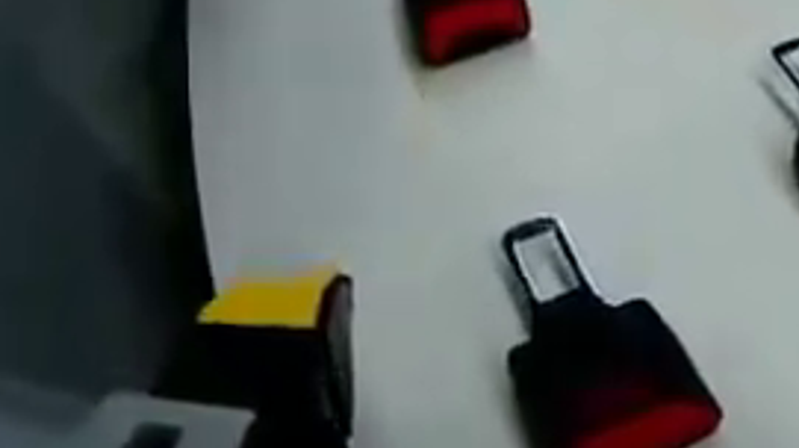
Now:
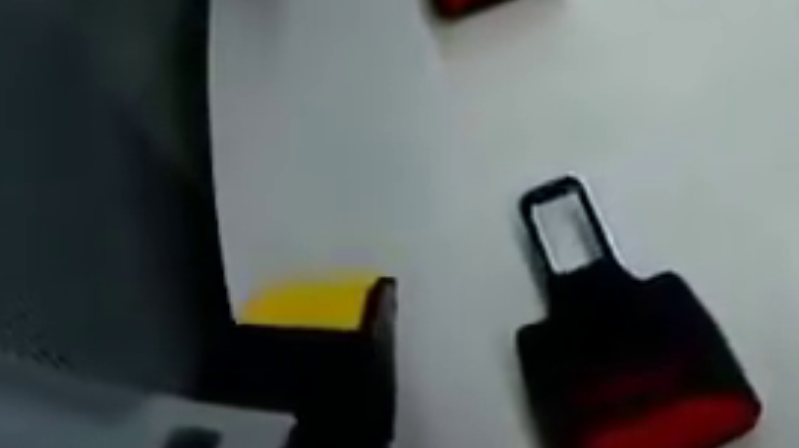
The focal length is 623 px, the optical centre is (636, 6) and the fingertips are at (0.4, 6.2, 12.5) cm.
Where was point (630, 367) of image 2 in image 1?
[607, 381]
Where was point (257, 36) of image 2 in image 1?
[240, 73]
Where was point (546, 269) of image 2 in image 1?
[529, 298]
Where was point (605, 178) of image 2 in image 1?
[577, 217]
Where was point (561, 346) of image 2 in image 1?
[546, 365]
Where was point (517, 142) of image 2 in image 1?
[495, 185]
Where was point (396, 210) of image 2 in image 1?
[387, 244]
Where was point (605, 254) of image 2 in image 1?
[581, 285]
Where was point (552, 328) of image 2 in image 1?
[537, 350]
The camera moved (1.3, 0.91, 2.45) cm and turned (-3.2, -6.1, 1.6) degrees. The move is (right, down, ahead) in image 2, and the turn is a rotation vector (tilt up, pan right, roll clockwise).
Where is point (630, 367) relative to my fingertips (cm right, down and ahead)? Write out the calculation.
Same point in image 1: (607, 381)
Lens distortion: large, but it has little effect on this depth
Without the rotation = (607, 381) rotated by (3.2, 6.1, -1.6) degrees = (683, 335)
Disparity in x = 683 - 630 = 53 px
Pixels from centre = 683 - 636 = 47 px
Depth = (focal length * move right - pixels from centre * move ahead) / disparity = (623 * 1.3 - 47 * 2.45) / 53 = (809.9 - 115.15) / 53 = 694.75 / 53 = 13.1 cm
Right of the camera: about -0.2 cm
Down from the camera: about 8.6 cm
From the fingertips = (right, down, depth) - fingertips = (-0.2, 8.6, 13.1) - (0.4, 6.2, 12.5) = (-0.6, 2.4, 0.6) cm
Would the fingertips close on that exact spot? no
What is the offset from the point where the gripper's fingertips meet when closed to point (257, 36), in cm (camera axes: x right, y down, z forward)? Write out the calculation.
Same point in image 1: (240, 73)
Lens distortion: too large to triangulate
Depth by eye: about 25.0 cm
Right of the camera: about -17.5 cm
Down from the camera: about 1.4 cm
From the fingertips = (right, down, depth) - fingertips = (-17.5, 1.4, 25.0) - (0.4, 6.2, 12.5) = (-17.9, -4.8, 12.5) cm
Would the fingertips close on that exact spot? no
